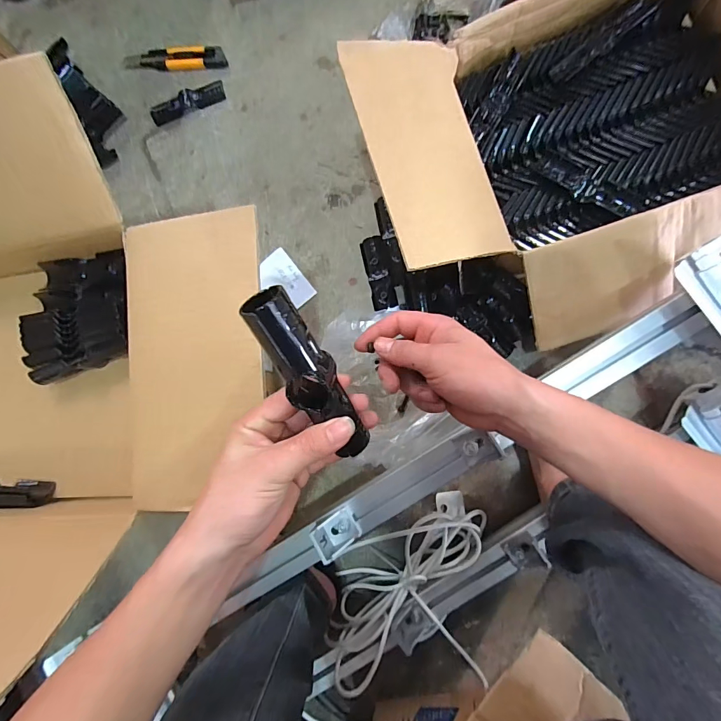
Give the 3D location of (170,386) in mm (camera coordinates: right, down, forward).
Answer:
(-172, 24, 363)

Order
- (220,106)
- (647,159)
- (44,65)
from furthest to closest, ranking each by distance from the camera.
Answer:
(220,106) > (647,159) > (44,65)

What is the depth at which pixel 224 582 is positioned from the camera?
26.7 cm

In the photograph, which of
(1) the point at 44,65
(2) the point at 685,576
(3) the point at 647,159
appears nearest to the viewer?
(2) the point at 685,576

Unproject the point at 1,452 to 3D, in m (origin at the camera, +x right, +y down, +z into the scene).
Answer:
(-0.434, 0.111, 0.484)

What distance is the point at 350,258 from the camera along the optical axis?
2.041 ft

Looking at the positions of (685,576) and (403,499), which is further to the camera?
(403,499)

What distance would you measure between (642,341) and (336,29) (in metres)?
0.64

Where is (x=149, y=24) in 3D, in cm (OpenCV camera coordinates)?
(-36.5, -58.1, 69.2)

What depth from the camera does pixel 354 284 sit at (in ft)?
2.02

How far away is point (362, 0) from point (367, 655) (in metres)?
0.98

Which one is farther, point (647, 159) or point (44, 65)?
point (647, 159)

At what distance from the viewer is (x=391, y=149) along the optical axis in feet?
1.40

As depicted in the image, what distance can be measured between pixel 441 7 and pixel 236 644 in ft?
2.83

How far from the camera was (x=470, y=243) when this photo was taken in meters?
0.42

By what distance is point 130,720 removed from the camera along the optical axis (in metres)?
0.24

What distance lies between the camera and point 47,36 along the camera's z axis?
0.73m

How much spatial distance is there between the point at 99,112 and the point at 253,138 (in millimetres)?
278

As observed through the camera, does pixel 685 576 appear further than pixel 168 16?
No

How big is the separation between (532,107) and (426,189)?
220 millimetres

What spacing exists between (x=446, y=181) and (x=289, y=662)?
49.9 cm

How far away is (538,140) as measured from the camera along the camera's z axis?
0.51m

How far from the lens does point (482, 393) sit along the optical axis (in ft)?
0.97
